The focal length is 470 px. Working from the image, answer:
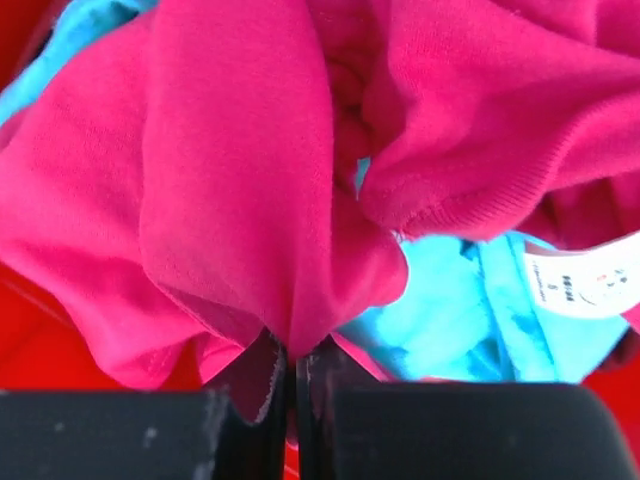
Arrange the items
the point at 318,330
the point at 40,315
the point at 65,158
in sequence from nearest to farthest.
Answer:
the point at 318,330 → the point at 65,158 → the point at 40,315

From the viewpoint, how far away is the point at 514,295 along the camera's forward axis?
182 mm

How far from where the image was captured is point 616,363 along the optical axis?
0.201 m

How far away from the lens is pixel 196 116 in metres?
0.119

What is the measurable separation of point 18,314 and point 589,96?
243 mm

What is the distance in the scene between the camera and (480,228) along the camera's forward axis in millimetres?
125

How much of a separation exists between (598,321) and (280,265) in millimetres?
133

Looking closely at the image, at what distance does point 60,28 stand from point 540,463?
6.69 inches

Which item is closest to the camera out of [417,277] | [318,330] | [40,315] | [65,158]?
[318,330]

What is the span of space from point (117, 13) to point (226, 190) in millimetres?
76

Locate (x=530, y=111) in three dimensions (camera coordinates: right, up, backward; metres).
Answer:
(0.055, 0.034, -0.125)

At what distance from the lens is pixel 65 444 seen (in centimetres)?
3.1

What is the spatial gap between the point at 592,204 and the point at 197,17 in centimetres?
13.3

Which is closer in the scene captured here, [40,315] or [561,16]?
[561,16]

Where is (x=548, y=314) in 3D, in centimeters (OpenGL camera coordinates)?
(8.7, -2.8, -17.8)

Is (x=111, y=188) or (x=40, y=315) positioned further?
(x=40, y=315)

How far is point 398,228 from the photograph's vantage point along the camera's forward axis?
0.135m

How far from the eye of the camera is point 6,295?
21.9 cm

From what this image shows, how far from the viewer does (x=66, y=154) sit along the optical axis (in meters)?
0.141

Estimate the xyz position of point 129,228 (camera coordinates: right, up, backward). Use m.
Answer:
(-0.060, 0.004, -0.146)

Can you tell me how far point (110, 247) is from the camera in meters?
0.152

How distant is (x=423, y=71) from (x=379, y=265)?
0.055 meters

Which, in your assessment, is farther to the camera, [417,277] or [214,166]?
[417,277]
